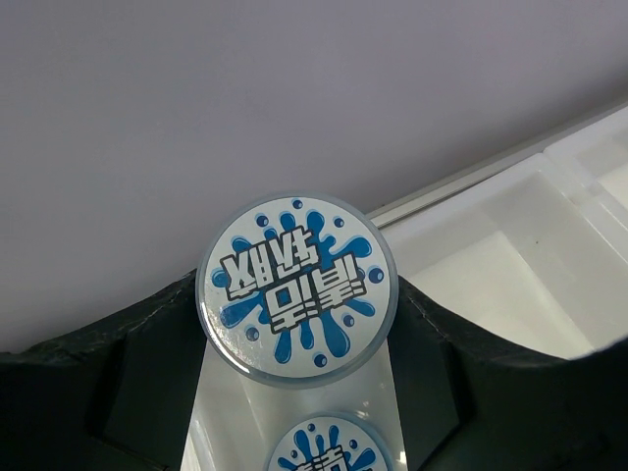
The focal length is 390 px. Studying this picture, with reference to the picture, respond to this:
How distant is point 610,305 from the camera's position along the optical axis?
222 mm

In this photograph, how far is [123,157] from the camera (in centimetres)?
19.9

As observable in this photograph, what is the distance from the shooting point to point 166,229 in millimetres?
260

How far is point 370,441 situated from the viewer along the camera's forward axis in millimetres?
184

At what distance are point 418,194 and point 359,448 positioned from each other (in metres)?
0.22

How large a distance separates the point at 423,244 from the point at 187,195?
0.490 feet

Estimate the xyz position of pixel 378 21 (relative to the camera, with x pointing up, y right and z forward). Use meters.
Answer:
(0.110, 0.032, 0.192)

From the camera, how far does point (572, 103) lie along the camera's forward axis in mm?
332

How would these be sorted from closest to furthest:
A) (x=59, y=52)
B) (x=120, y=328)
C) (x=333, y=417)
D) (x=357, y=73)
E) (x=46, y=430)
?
1. (x=46, y=430)
2. (x=120, y=328)
3. (x=59, y=52)
4. (x=333, y=417)
5. (x=357, y=73)

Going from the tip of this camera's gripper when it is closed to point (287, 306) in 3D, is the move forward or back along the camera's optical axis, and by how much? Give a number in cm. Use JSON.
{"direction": "back", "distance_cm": 4.0}

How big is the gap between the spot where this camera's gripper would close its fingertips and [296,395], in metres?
0.08

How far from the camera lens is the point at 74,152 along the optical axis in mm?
185

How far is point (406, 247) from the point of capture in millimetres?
225

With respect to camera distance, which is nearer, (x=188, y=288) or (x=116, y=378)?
(x=116, y=378)

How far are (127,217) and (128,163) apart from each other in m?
0.04

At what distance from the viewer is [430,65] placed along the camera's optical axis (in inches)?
9.15

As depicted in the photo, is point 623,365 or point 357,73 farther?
point 357,73

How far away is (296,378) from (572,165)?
8.24 inches

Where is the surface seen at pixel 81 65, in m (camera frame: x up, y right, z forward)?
(0.070, -0.094, 0.154)

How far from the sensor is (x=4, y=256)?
22.4 centimetres

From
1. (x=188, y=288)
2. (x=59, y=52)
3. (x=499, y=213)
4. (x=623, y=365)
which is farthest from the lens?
(x=499, y=213)

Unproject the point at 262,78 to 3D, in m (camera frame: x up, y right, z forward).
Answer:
(0.081, -0.026, 0.194)

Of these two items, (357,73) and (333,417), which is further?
(357,73)

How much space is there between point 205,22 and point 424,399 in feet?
0.54

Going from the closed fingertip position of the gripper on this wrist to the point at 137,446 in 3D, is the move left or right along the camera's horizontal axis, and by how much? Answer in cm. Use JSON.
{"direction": "left", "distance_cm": 3.3}

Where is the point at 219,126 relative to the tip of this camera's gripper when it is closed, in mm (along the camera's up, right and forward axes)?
(77, -45, 57)

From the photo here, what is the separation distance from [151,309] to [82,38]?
0.379ft
